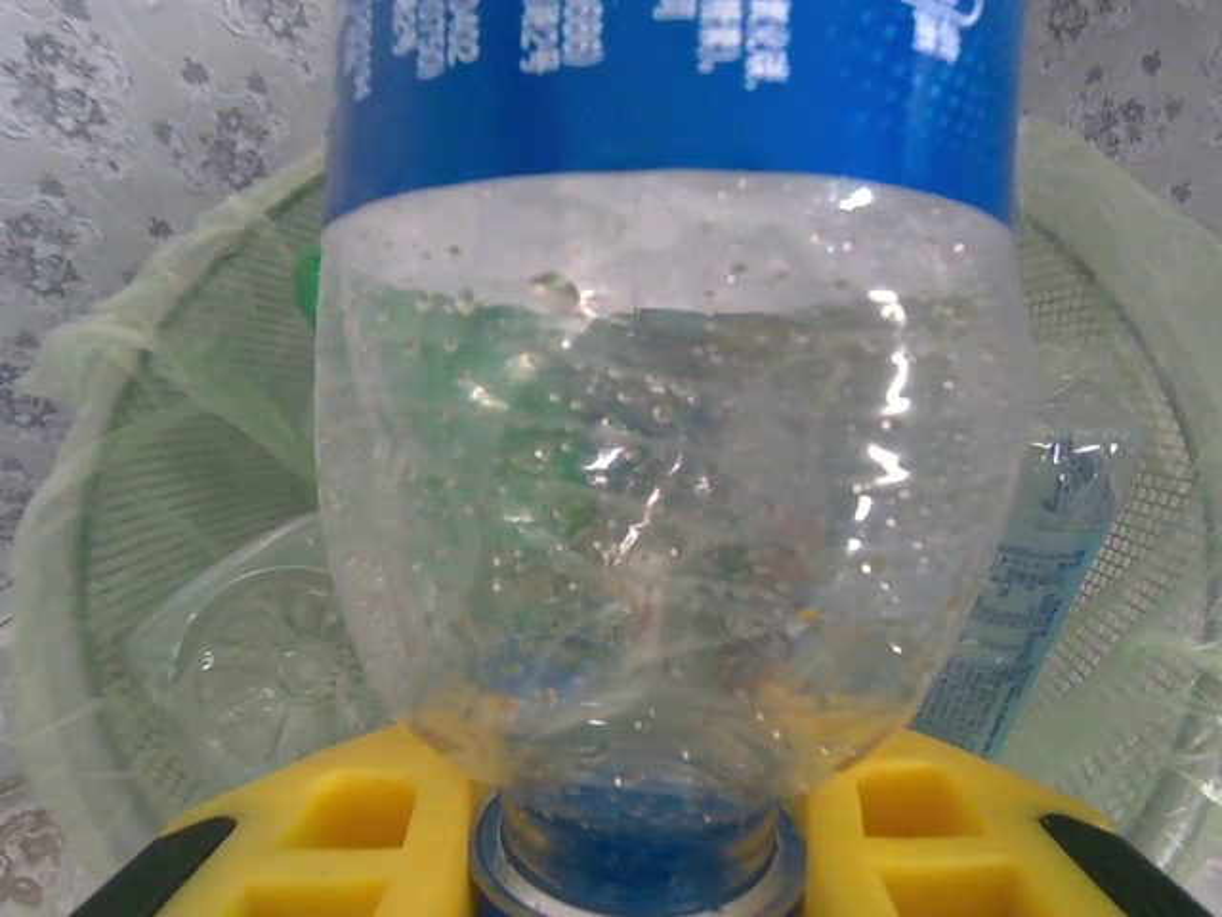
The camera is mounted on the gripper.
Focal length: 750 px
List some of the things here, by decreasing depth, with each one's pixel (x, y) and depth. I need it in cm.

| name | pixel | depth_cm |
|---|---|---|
| mesh trash basket | [189, 388] | 19.5 |
| clear plastic container | [252, 661] | 14.8 |

